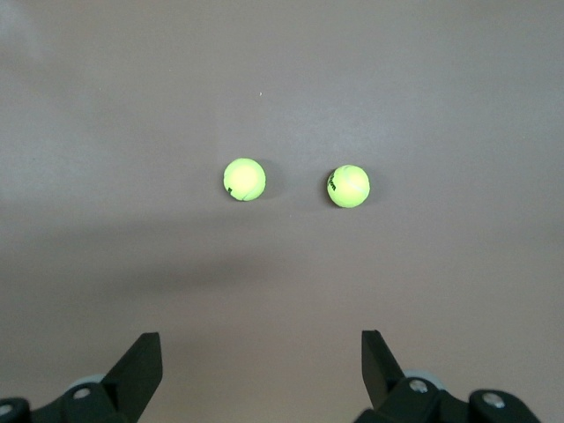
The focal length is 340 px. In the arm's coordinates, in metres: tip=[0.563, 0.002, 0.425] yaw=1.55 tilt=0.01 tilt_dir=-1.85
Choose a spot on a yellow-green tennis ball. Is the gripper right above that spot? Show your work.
Yellow-green tennis ball: at (243, 176)
Spot straight below the gripper: (277, 219)
Gap right in the picture: about -0.049 m
Gap up in the picture: about 0.075 m
Picture right, in the arm's axes = (cos(yaw), sin(yaw)) = (cos(1.55), sin(1.55)) = (0.021, 1.000)
Picture up, in the arm's axes = (-sin(yaw), cos(yaw)) = (-1.000, 0.021)
Move = gap right * picture right + gap up * picture up = -0.049 * (0.021, 1.000) + 0.075 * (-1.000, 0.021) = (-0.076, -0.047) m
New position = tip + move = (0.563, 0.002) + (-0.076, -0.047) = (0.487, -0.045) m
Distance to move = sqrt((-0.076)^2 + (-0.047)^2) = 0.089 m
Lined up (within 0.02 m)? 0.089 >= 0.02, so no
